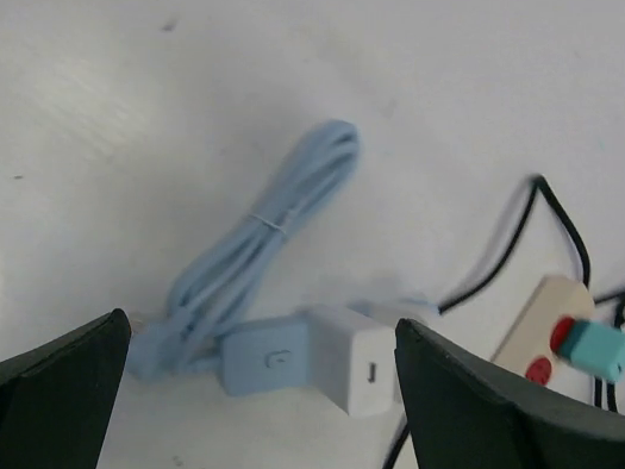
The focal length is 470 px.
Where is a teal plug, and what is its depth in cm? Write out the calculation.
Location: (599, 350)
Edge pixels: (586, 373), (606, 324)
Span in the image = sqrt((606 - 586)^2 + (373 - 324)^2) = 53 px
Actual span ≈ 4.4 cm
Distance from the camera = focal length * actual span / span in the image = 470 * 4.4 / 53 = 39.0 cm
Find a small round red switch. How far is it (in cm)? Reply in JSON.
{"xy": [538, 371], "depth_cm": 41.0}
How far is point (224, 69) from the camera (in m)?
0.30
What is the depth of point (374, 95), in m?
0.34
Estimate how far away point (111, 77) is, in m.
0.27
